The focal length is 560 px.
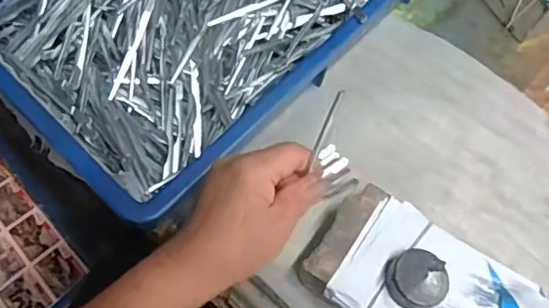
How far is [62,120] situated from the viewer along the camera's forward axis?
43.9 centimetres

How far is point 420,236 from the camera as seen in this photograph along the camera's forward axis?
43.5 cm

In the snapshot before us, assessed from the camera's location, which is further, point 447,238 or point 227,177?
point 447,238

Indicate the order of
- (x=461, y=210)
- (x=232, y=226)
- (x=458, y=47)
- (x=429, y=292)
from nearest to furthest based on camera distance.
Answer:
(x=232, y=226), (x=429, y=292), (x=461, y=210), (x=458, y=47)

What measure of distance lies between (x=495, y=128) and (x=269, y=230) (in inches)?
11.09

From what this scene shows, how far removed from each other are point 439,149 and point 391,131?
45mm

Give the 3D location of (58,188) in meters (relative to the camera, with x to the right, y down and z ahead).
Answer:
(-0.281, 0.043, 0.721)

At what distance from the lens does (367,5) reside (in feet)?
1.585

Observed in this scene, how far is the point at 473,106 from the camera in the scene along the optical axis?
0.533m

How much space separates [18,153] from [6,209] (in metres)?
0.075

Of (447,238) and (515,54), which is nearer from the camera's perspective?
(447,238)

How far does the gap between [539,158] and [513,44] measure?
129 mm

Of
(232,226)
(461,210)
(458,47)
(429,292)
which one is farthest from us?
(458,47)

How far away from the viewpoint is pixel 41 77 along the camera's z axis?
0.465 metres

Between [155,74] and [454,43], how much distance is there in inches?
11.87

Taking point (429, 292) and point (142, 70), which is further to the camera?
point (142, 70)

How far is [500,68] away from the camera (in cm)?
55.9

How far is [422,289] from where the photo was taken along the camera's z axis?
0.397 metres

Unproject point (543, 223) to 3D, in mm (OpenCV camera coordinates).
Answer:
(223, 56, 491)

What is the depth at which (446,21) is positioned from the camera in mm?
575

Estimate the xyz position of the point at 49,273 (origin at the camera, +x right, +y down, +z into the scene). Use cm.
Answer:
(-27.6, 14.3, 69.1)

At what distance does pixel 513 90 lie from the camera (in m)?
0.542

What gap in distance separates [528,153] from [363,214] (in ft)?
0.606
